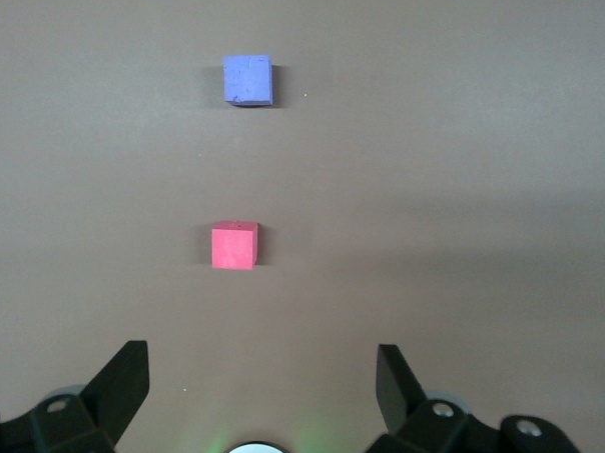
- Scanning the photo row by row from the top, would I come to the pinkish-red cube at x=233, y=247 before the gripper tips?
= yes
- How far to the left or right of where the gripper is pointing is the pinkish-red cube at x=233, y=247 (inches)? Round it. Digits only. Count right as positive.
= -3
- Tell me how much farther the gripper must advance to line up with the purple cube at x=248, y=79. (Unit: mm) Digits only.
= 374
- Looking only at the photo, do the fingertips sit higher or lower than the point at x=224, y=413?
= higher
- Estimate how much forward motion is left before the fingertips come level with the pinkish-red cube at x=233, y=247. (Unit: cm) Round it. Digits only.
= 40
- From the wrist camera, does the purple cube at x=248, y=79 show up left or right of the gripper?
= left
